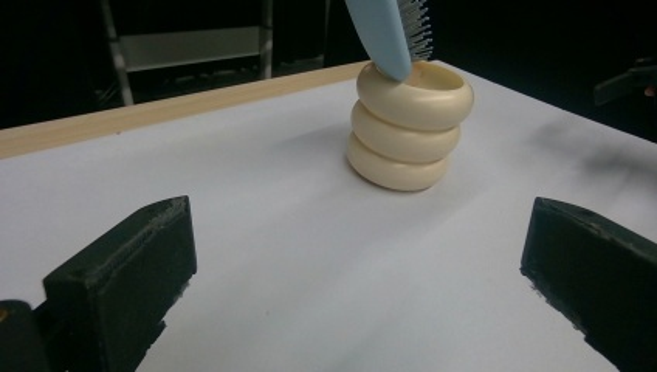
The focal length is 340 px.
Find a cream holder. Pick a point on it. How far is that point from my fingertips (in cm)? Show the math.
Where the fingertips would meet: at (357, 208), depth ≈ 11.4 cm
Cream holder: at (409, 113), depth ≈ 26.5 cm
Ahead = object depth - fingertip depth = 26.5 - 11.4 = 15.1 cm
Right of the fingertips ≈ 5.4 cm
Down from the fingertips ≈ -6.4 cm
Total distance = √(ahead² + right² + down²) = √(15.1² + 5.4² + (-6.4)²) = 17.3 cm
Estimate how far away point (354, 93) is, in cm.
48.6
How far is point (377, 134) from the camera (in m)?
0.29
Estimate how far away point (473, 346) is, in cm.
20.7
